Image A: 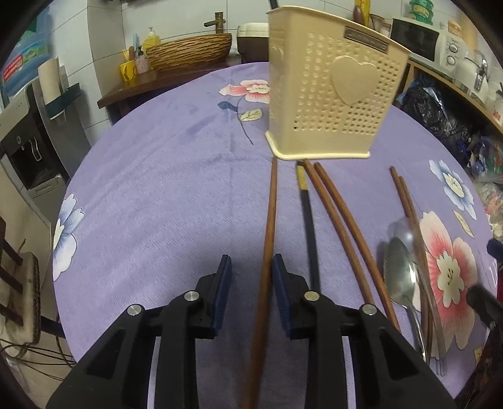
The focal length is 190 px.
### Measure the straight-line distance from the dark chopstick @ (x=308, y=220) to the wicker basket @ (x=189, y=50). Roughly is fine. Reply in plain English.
Approximately 72cm.

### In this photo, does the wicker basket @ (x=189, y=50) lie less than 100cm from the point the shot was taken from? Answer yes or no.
Yes.

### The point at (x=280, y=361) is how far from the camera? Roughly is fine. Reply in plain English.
I'd say 9cm.

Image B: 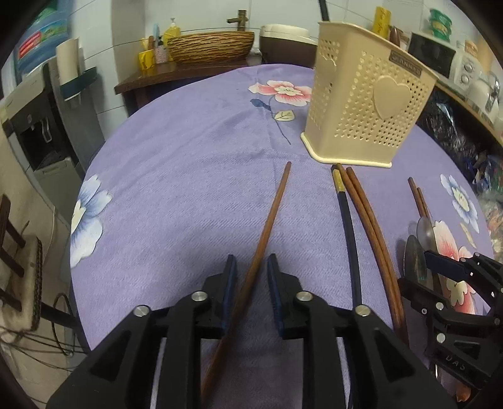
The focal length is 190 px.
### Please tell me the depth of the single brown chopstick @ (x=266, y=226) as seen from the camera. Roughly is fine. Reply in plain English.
The depth is 15cm.

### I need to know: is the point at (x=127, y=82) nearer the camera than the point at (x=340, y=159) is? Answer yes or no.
No.

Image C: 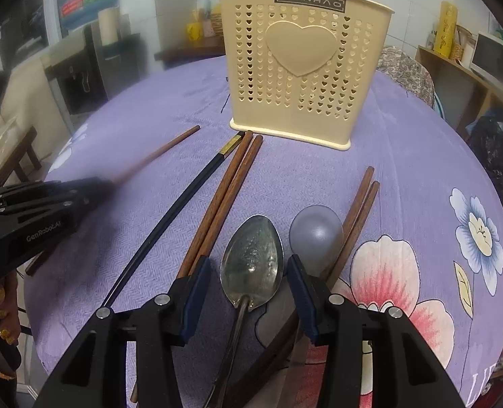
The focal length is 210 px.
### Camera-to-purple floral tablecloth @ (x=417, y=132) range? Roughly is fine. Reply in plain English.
Roughly 24cm.

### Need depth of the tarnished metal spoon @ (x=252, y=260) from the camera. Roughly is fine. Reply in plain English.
The camera is 11cm from the tarnished metal spoon @ (x=252, y=260).

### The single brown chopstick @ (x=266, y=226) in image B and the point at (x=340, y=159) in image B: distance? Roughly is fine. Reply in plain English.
13cm or so.

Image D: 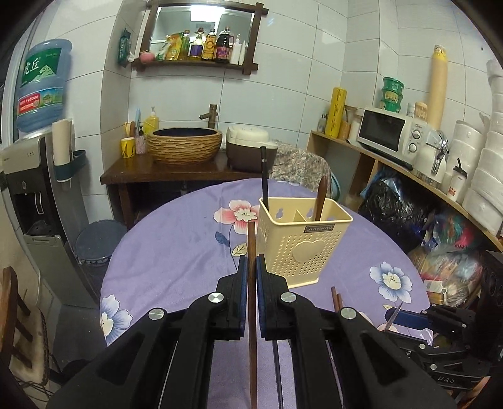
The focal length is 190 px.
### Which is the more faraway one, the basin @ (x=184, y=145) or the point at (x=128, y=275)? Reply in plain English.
That's the basin @ (x=184, y=145).

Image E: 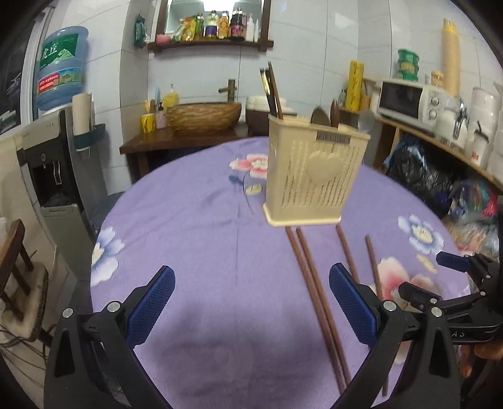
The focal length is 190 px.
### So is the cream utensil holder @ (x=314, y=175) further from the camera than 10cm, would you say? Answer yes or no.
Yes.

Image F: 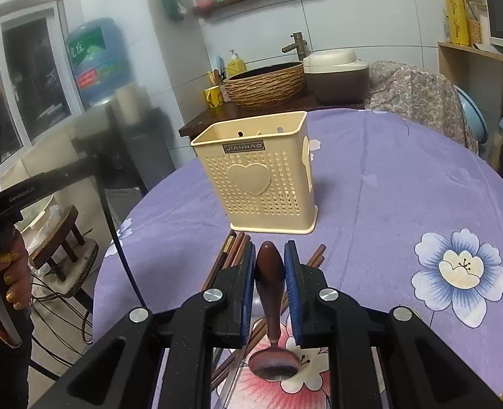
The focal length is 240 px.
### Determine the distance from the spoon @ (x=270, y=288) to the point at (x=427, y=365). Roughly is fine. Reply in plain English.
~8cm

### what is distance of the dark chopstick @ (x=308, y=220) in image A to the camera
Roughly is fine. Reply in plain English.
Approximately 15cm.

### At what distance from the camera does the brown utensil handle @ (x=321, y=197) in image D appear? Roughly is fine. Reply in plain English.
Close to 30cm.

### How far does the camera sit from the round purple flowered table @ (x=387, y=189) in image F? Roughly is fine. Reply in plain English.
Its depth is about 34cm.

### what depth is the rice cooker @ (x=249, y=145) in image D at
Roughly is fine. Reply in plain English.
About 75cm.

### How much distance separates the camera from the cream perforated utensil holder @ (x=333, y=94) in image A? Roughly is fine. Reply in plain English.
Approximately 14cm.

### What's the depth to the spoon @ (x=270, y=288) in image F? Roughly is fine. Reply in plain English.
Looks like 11cm.

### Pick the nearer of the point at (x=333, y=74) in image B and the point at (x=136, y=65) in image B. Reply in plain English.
That would be the point at (x=333, y=74) in image B.

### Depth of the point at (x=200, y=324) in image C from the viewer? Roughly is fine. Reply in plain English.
I'd estimate 10cm.

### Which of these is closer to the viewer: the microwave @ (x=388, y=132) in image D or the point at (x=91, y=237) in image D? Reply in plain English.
That would be the point at (x=91, y=237) in image D.

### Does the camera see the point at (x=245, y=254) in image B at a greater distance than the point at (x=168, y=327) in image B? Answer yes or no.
Yes.

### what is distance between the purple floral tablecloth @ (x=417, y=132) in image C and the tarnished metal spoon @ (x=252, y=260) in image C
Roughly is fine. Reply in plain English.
My estimate is 32cm.

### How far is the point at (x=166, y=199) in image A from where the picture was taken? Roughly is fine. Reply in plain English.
Around 16cm.

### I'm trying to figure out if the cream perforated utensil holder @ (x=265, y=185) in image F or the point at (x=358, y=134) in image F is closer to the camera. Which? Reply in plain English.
Going with the cream perforated utensil holder @ (x=265, y=185) in image F.

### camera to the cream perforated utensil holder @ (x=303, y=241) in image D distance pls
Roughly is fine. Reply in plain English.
Looks like 26cm.

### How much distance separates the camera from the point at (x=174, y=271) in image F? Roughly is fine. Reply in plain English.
The camera is 34cm from the point at (x=174, y=271) in image F.

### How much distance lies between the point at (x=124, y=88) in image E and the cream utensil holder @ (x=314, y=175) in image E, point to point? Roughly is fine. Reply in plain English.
Looks like 94cm.

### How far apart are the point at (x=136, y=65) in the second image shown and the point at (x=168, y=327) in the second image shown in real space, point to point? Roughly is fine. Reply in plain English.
Approximately 108cm.

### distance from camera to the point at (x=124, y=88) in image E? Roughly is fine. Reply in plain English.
It's roughly 61cm from the lens.

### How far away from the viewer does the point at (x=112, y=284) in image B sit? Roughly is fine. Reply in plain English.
The camera is 11cm from the point at (x=112, y=284) in image B.

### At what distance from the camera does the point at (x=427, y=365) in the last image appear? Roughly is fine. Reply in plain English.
4cm or so.

